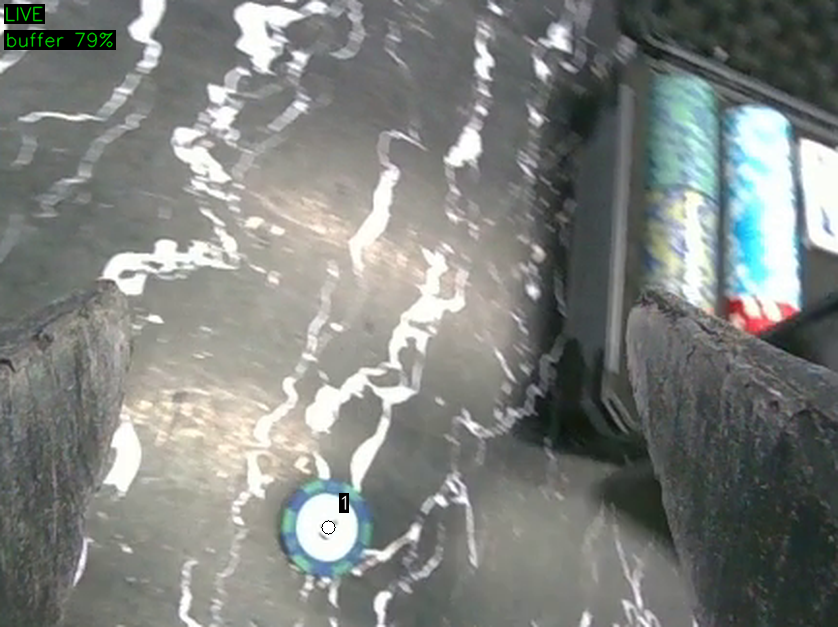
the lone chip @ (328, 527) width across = 41 mm
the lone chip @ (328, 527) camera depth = 360 mm
